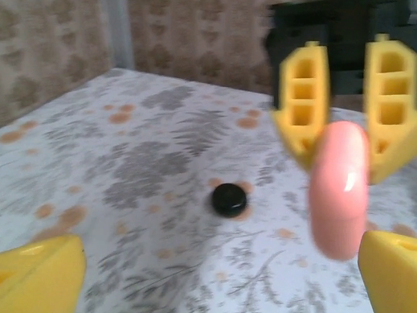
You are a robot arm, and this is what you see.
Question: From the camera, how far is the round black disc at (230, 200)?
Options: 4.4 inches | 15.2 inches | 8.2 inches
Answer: 15.2 inches

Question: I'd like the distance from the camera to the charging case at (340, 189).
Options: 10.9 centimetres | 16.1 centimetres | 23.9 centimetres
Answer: 10.9 centimetres

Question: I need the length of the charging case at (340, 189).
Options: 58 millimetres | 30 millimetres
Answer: 58 millimetres

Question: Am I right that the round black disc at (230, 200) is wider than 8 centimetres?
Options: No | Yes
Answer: No

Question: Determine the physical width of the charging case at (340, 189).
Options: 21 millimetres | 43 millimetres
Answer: 21 millimetres

